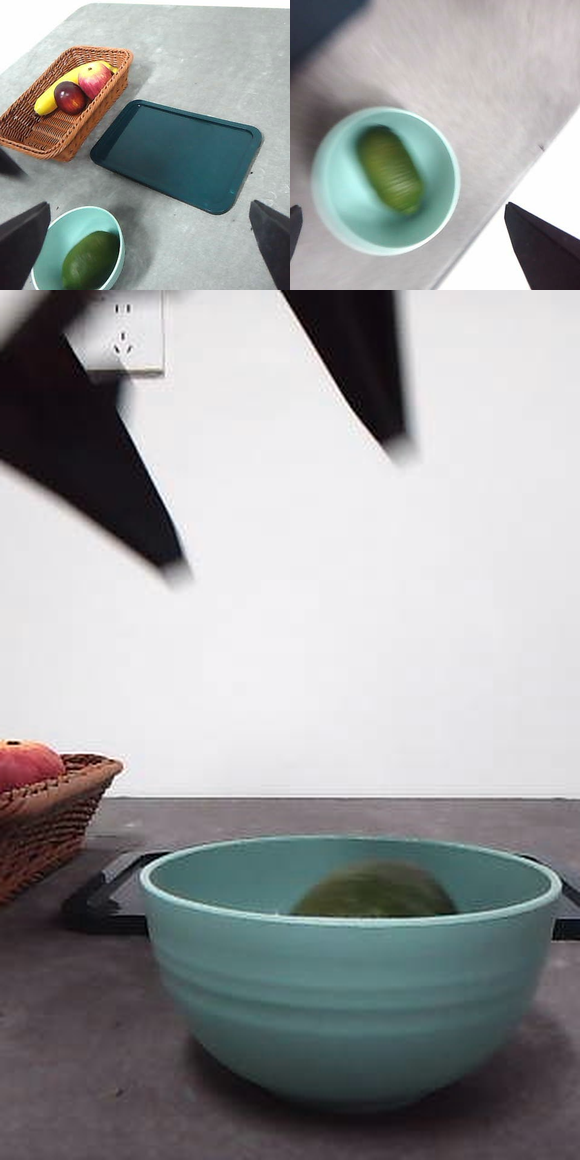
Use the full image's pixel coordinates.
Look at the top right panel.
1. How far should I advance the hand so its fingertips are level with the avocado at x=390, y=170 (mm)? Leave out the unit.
111
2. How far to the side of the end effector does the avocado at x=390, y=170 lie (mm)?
left 14
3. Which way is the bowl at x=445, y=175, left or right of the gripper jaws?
right
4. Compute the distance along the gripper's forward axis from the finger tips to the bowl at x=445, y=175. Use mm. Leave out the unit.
125
